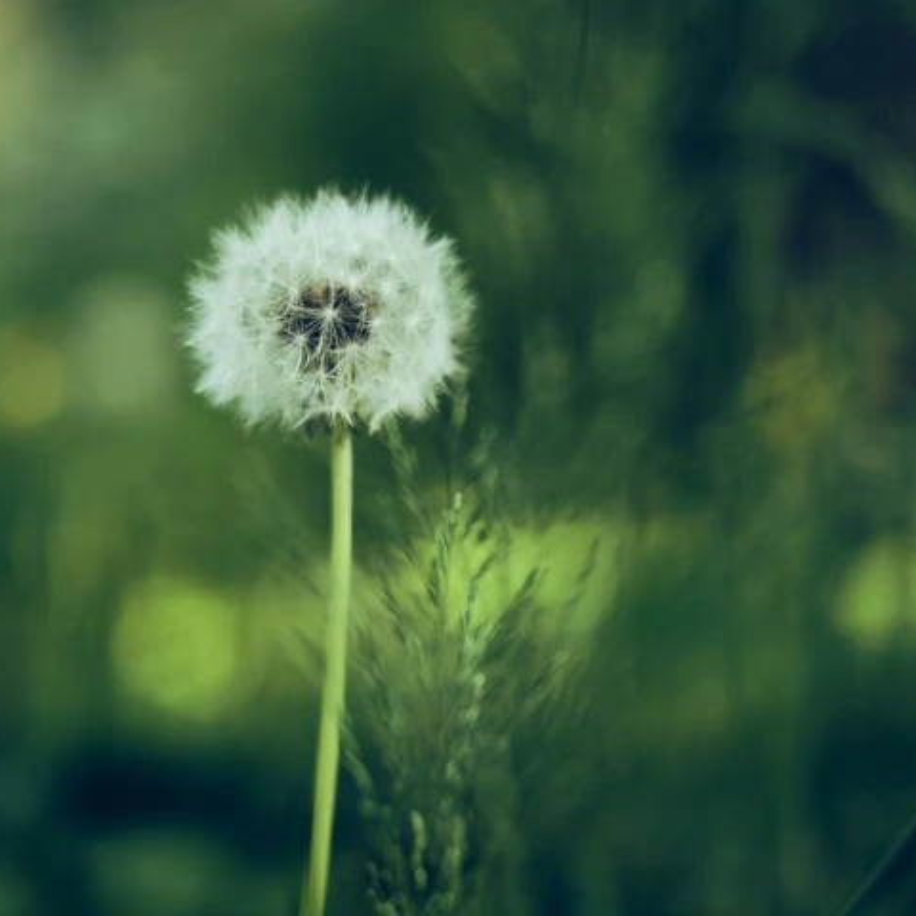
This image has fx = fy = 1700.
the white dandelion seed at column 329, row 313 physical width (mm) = 45
